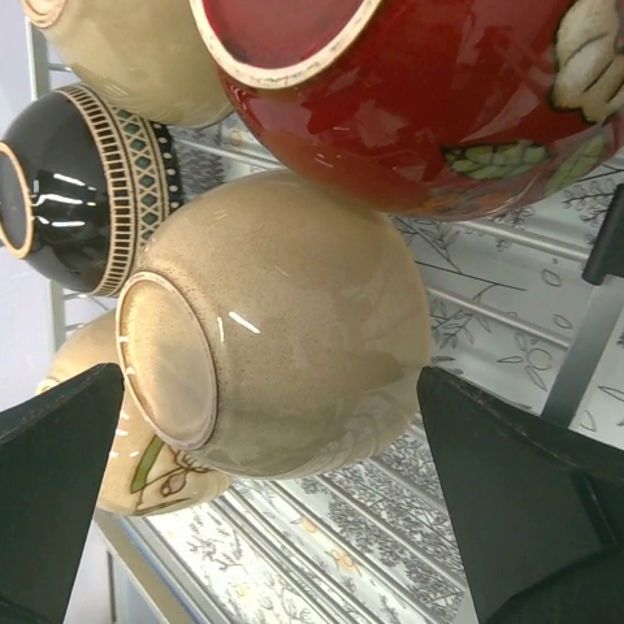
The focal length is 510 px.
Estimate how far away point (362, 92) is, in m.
0.09
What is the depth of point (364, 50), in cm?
8.3
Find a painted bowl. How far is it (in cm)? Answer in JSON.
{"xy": [274, 312], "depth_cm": 13.7}
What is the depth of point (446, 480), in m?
0.13
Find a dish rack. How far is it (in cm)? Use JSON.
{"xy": [350, 545], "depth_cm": 27.3}
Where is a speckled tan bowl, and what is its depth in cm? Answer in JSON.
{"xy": [150, 477], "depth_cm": 22.5}
